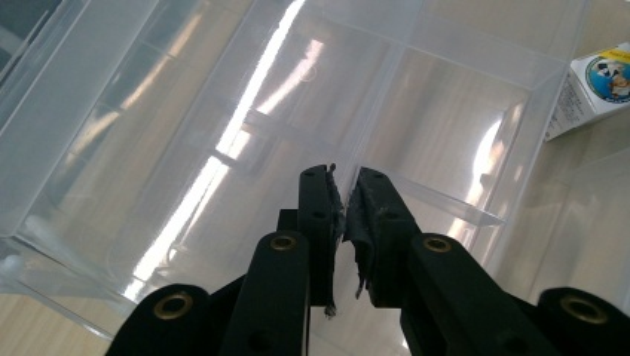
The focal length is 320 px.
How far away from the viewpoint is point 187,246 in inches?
11.62

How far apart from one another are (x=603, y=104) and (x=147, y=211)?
38.3 centimetres

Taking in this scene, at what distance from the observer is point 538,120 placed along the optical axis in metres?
0.288

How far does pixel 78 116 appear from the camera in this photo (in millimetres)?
327

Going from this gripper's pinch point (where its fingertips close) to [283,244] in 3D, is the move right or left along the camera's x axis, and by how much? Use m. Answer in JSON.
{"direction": "left", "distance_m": 0.017}

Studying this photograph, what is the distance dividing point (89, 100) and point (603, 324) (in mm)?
408

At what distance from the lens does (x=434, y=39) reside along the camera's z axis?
320 millimetres

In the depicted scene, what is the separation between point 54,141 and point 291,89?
0.244 m

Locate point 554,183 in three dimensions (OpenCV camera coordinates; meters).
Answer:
(0.211, 0.004, 0.281)

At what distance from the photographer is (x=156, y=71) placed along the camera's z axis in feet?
1.118

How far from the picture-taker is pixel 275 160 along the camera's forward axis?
1.014ft

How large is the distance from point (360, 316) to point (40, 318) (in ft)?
0.964

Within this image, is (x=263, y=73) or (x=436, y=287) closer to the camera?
(x=436, y=287)

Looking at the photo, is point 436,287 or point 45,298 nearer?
point 436,287

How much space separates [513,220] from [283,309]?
0.284 meters

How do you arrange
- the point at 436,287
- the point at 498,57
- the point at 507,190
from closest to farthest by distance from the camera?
the point at 436,287 < the point at 507,190 < the point at 498,57

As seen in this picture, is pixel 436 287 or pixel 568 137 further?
pixel 568 137

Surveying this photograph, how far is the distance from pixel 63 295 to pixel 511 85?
1.534ft

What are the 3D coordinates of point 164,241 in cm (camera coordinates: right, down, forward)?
(-14.1, 5.9, 30.1)

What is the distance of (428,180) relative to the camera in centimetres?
29.3

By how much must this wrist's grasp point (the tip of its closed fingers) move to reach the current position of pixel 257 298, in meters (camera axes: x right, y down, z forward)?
(-0.020, 0.014, -0.056)

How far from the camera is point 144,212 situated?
309mm

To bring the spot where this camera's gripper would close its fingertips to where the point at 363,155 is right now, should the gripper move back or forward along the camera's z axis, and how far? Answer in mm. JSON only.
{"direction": "forward", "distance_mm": 187}

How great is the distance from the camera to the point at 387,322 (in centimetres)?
26.8

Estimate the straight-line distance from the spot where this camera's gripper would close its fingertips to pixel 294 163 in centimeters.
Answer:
19.6

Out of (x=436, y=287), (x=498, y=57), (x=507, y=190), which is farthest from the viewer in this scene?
(x=498, y=57)

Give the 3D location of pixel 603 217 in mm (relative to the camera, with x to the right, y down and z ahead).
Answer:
(245, 33, 272)
